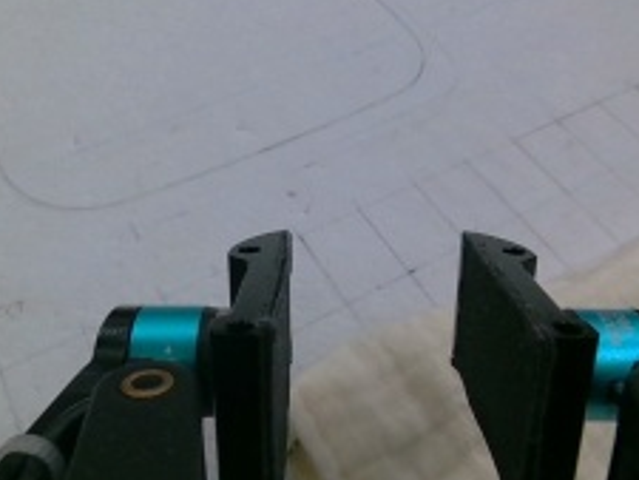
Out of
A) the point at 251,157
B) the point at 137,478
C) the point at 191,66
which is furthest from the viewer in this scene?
the point at 191,66

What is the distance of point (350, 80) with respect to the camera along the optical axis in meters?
0.207

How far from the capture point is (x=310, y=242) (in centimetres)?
16.5

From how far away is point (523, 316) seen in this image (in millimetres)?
78

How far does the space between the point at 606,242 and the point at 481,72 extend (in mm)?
76

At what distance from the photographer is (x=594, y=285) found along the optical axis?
0.166m

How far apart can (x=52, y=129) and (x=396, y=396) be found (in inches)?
4.99

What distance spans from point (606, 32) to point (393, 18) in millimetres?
83

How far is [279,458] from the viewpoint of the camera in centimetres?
8.0

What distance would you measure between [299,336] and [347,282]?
0.79 inches

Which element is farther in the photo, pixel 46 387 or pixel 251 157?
pixel 251 157

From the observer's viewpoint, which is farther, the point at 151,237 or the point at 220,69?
the point at 220,69

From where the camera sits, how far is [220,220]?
0.167m

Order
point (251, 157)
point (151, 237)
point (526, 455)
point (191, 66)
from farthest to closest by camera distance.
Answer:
1. point (191, 66)
2. point (251, 157)
3. point (151, 237)
4. point (526, 455)

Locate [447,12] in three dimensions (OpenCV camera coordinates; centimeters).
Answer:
(4.8, -8.6, 23.5)

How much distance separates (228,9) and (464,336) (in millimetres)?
164

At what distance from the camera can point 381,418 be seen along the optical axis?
121 mm

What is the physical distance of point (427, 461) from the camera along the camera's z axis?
0.382 feet

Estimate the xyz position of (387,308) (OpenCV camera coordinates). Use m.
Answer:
(0.017, 0.017, 0.155)

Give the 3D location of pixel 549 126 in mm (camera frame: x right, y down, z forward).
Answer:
(75, -37, 202)

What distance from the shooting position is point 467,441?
0.122 m

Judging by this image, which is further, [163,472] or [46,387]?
[46,387]

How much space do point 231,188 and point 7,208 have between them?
0.059 metres
